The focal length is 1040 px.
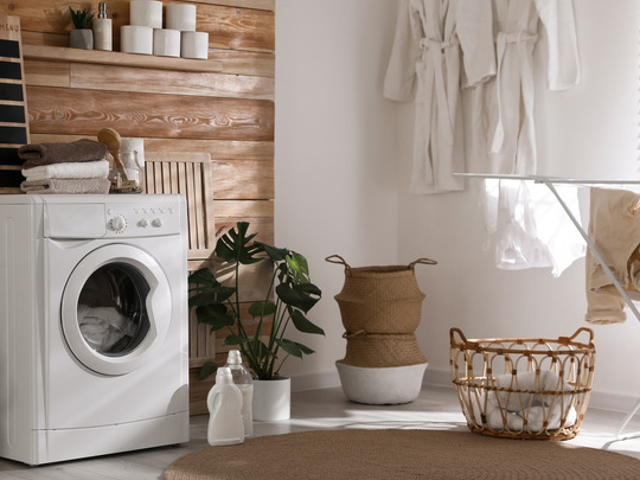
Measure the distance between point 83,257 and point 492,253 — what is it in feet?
6.69

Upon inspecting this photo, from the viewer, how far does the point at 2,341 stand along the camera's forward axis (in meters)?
3.15

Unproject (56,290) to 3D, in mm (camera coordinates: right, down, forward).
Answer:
(-777, 150, 3035)

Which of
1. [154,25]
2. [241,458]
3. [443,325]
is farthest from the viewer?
[443,325]

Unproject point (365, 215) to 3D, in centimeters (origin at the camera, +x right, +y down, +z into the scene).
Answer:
(21, -12, 480)

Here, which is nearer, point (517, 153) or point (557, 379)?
point (557, 379)

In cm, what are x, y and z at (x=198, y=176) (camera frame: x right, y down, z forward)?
(-47, -25, 403)

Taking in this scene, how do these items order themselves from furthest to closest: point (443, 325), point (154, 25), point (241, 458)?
point (443, 325), point (154, 25), point (241, 458)

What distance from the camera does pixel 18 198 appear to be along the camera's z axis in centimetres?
305

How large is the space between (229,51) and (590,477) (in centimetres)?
221

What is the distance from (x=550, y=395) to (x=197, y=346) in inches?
54.5

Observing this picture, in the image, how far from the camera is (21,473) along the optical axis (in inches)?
118

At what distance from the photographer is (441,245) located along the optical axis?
15.6 feet

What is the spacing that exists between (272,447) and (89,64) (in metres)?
1.54

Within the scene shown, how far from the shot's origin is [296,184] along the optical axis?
14.8 ft

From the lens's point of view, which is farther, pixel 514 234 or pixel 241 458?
pixel 514 234

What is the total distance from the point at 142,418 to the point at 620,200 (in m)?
1.64

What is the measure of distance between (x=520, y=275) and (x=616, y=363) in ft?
1.83

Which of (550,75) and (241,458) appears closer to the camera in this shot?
(241,458)

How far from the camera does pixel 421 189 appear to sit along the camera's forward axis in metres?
4.66

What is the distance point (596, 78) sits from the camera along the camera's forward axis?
13.6 ft

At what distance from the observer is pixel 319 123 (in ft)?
15.1

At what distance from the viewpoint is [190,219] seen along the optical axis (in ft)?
13.2
